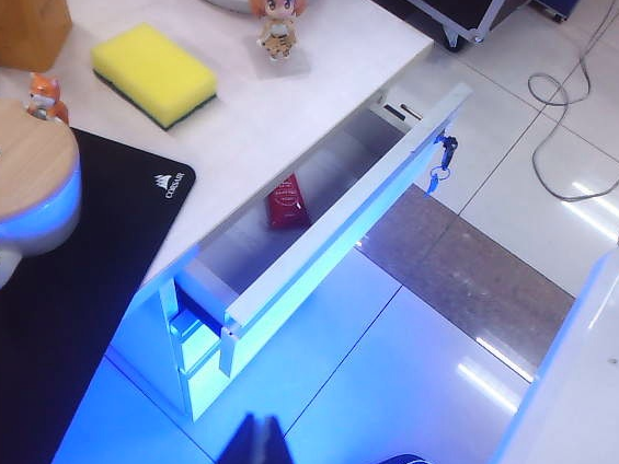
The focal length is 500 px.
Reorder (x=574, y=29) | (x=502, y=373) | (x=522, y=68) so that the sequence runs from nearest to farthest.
(x=502, y=373) → (x=522, y=68) → (x=574, y=29)

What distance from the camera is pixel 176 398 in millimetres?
914

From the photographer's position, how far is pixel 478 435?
44.37 inches

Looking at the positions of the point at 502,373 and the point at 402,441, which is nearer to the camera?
the point at 402,441

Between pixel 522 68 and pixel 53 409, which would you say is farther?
pixel 522 68

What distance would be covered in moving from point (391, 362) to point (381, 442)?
179 mm

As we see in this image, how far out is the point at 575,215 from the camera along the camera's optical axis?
59.98 inches

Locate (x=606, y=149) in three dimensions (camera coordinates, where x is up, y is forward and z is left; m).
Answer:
(0.282, 1.697, -1.010)

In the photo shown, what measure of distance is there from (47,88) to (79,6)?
243mm

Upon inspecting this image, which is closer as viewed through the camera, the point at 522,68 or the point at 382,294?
the point at 382,294

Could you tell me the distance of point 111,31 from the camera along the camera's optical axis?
525 mm

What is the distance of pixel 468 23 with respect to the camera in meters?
1.679

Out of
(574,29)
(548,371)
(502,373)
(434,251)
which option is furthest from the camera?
(574,29)

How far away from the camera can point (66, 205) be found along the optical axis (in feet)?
1.154

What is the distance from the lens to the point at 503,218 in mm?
1469

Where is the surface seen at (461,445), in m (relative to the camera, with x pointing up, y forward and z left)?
(-0.472, 1.108, -0.335)

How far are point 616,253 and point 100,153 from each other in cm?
51.3

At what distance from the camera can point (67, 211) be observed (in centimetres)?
36.0

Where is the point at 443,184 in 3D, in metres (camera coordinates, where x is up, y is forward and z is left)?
(0.144, 1.498, -0.403)

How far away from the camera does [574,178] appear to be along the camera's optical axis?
5.252 feet

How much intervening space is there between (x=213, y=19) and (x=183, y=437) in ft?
2.699

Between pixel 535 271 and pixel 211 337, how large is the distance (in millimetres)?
1038

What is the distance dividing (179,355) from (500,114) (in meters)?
1.448
